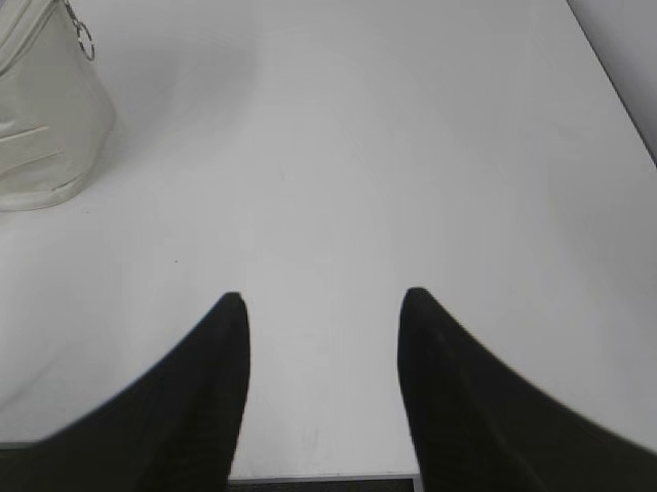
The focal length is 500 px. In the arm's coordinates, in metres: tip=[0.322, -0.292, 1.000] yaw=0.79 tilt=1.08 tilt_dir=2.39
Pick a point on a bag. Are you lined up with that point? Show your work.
Bag: at (55, 107)
Going straight down, the gripper lands at: (340, 487)
Gap right in the image ≈ -0.188 m
Gap up in the image ≈ 0.234 m
Image right, in the arm's axes = (cos(yaw), sin(yaw)) = (cos(0.79), sin(0.79)) = (0.704, 0.710)
Image up, in the arm's axes = (-sin(yaw), cos(yaw)) = (-0.710, 0.704)
Move = gap right · image right + gap up · image up = -0.188 · (0.704, 0.710) + 0.234 · (-0.710, 0.704) = (-0.298, 0.031) m
Target = tip + move = (0.322, -0.292) + (-0.298, 0.031) = (0.024, -0.261) m
Distance to move = √((-0.298)² + 0.031²) = 0.300 m
Lined up (within 0.02 m)? 0.300 ≥ 0.02, so no
